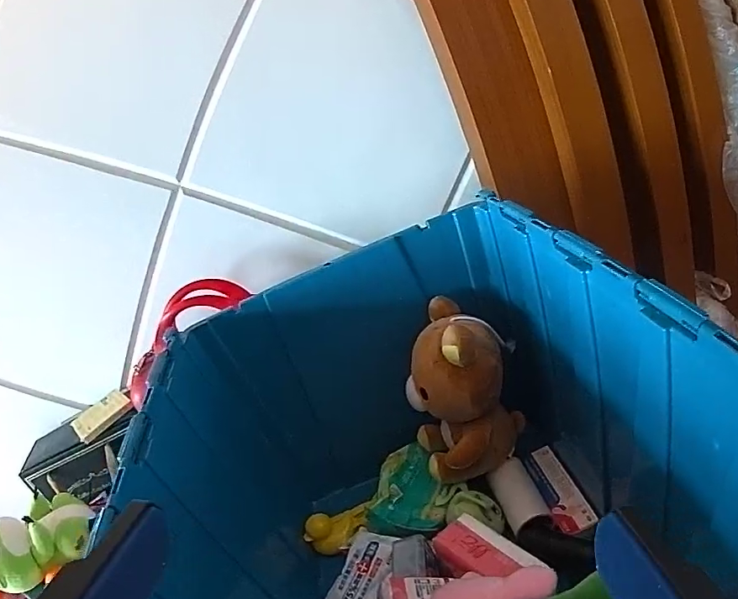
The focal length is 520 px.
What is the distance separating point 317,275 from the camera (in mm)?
592

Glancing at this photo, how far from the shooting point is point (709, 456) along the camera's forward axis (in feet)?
0.833

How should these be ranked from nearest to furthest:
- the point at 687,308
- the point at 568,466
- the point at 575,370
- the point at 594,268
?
the point at 687,308 < the point at 594,268 < the point at 575,370 < the point at 568,466

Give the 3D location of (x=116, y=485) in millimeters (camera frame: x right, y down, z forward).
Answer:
(-185, 130, 327)

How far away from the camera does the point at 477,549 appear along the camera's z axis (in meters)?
0.425

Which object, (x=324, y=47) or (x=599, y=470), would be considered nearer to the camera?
(x=599, y=470)

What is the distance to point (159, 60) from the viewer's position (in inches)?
27.26

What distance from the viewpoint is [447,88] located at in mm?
807

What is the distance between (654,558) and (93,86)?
0.861 metres

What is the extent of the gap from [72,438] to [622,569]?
868 mm

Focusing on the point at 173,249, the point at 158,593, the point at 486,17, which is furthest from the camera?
the point at 173,249

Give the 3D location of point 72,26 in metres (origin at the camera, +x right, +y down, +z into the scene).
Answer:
(-0.459, -0.443, 0.634)

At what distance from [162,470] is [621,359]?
1.217 feet

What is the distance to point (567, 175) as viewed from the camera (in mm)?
765

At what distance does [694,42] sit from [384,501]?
0.896m

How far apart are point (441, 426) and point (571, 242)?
1.042 feet

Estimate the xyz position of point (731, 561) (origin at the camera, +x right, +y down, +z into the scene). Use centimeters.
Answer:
(23.0, 15.7, 23.5)

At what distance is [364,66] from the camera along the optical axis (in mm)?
768

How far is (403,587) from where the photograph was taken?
1.301 ft

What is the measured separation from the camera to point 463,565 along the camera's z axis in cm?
41.7

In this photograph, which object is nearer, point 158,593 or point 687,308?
point 687,308

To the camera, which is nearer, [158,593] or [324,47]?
[158,593]

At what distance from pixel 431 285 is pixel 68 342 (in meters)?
0.633
